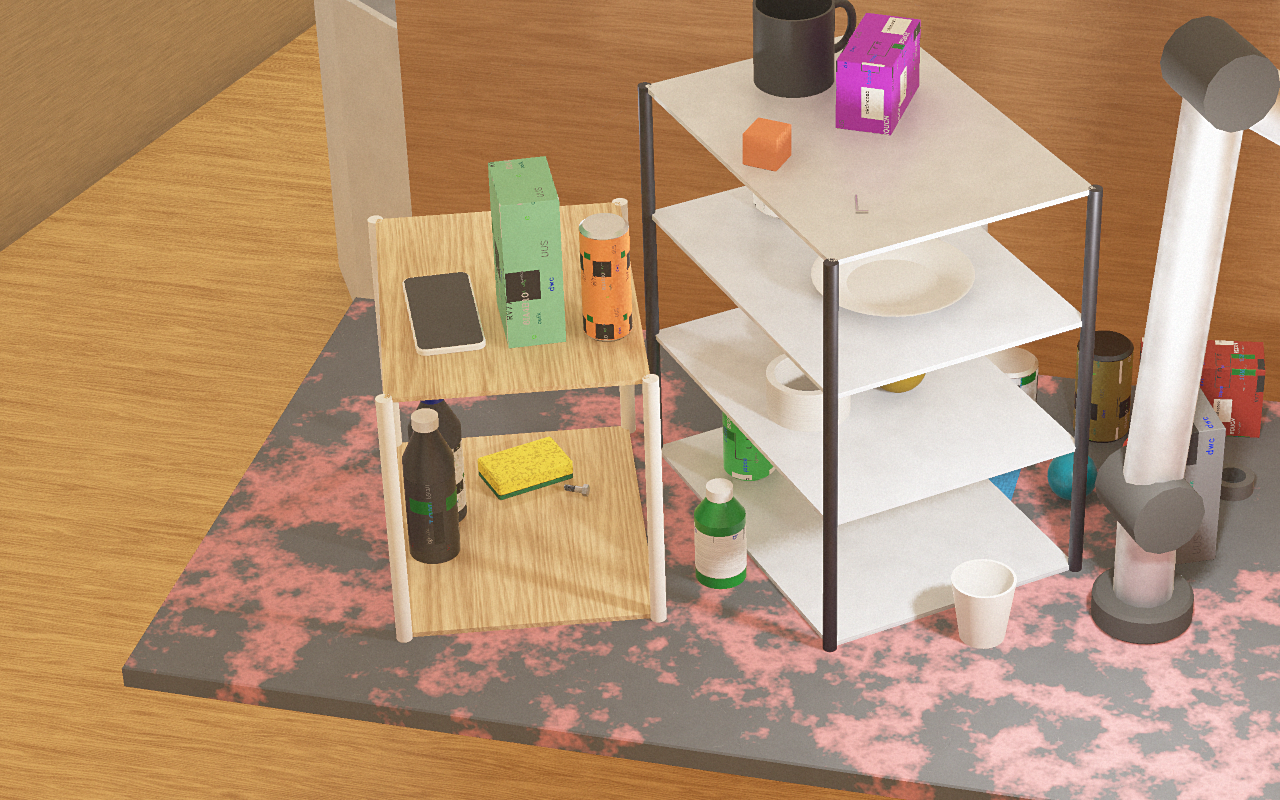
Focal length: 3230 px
[request] Range to the box at pixel (877, 73) in centimeters? Reply in plain English.
[reply] From where the picture was taken, the box at pixel (877, 73) is about 343 cm away.
[request] Which object has the greater depth, the can at pixel (605, 277) or the point at (608, 87)? Reply in plain English.
[reply] In this photo, of the can at pixel (605, 277) and the point at (608, 87), the more distant one is the point at (608, 87).
[request] distance from camera to the mug at pixel (797, 45) in centimeters? Reply in plain English.
[reply] In camera coordinates, the mug at pixel (797, 45) has a depth of 351 cm.
[request] Which sits closer to the camera, the point at (335, 276) or the phone at pixel (443, 314), in this frame? Reply in plain English.
[reply] Between the point at (335, 276) and the phone at pixel (443, 314), the one more in the foreground is the phone at pixel (443, 314).
[request] Estimate the real-world distance between the point at (958, 500) and the phone at pixel (443, 314). [centimeters] Reply in plain English.
[reply] The point at (958, 500) and the phone at pixel (443, 314) are 66 cm apart.
[request] the depth at the point at (295, 42) in centimeters? Reply in plain English.
[reply] The distance between the camera and the point at (295, 42) comes out to 651 cm.
